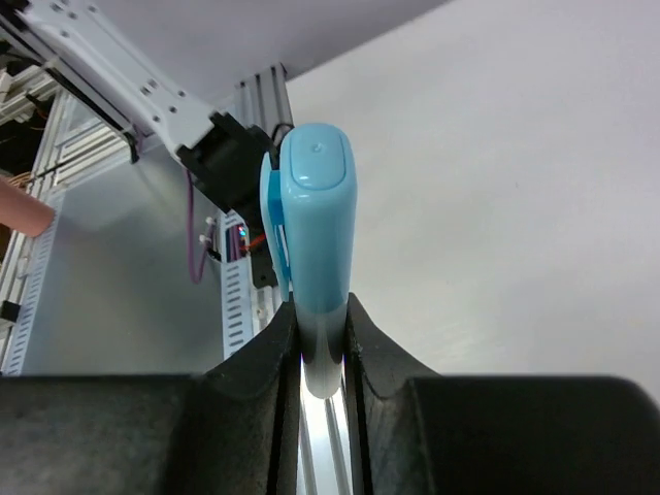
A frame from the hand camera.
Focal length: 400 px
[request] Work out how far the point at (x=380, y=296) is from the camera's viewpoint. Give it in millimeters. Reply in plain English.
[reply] The point at (x=380, y=296) appears at a camera distance of 411 millimeters.
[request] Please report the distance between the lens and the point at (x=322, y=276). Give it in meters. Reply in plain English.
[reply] The point at (x=322, y=276) lies at roughly 0.09 meters from the camera.
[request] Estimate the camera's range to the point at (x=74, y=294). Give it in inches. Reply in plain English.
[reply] The camera sees the point at (x=74, y=294) at a depth of 24 inches.
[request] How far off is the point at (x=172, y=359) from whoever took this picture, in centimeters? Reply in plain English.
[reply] The camera sees the point at (x=172, y=359) at a depth of 48 centimeters.
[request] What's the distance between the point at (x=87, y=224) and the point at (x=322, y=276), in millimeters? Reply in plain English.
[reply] The direct distance between the point at (x=87, y=224) and the point at (x=322, y=276) works out to 720 millimeters.
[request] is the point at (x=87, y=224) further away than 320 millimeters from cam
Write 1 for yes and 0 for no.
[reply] 1
